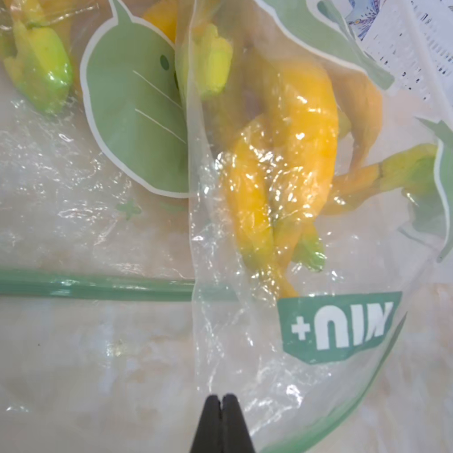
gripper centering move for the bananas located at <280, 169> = right: 30mm and up: 50mm
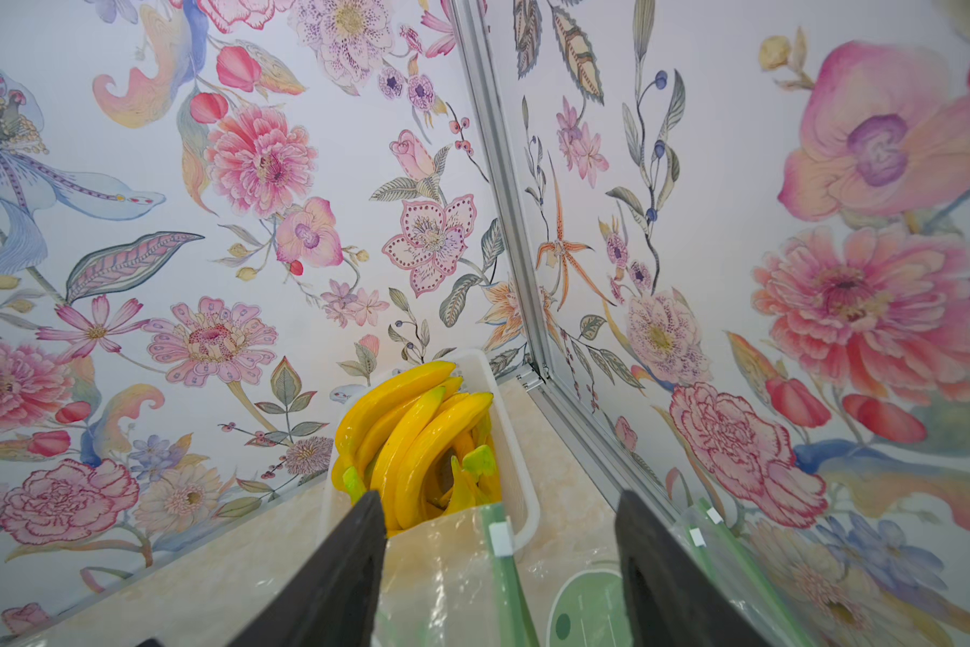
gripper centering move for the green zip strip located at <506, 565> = left: 0mm and down: 122mm
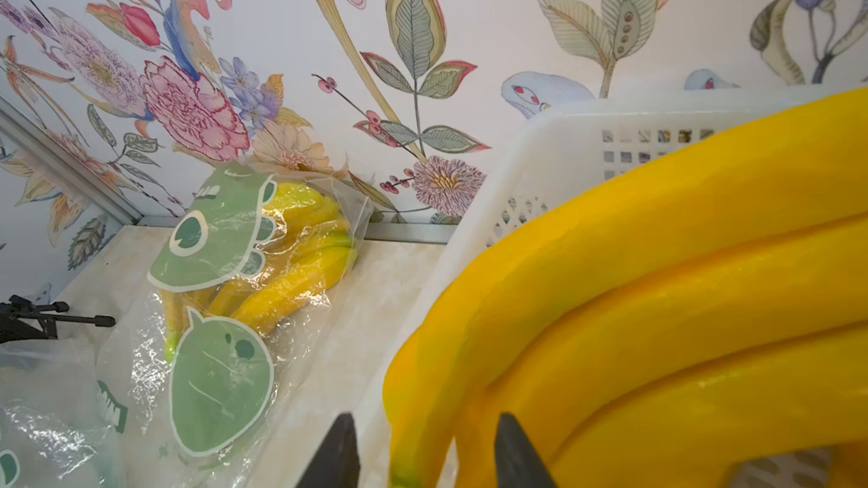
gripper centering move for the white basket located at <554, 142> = right: 78mm and up: 9mm
